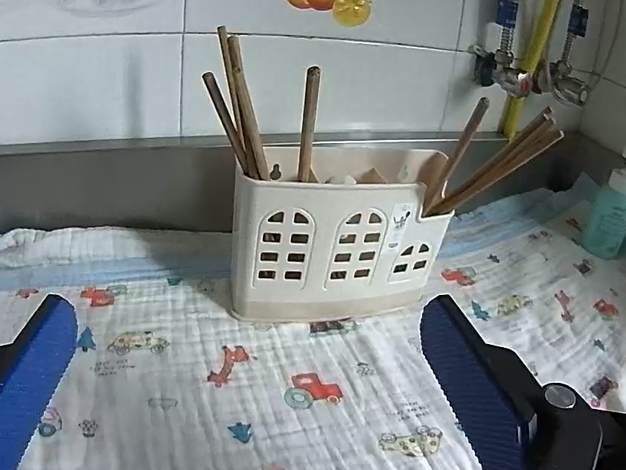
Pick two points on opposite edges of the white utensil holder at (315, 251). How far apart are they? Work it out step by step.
True size ~ 15.5 cm
Opposite edges: (342, 147), (342, 316)
Apparent size = 316 - 147 = 169 px
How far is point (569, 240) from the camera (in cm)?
53.6
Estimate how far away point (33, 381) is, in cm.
8.6
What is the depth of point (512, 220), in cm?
58.2
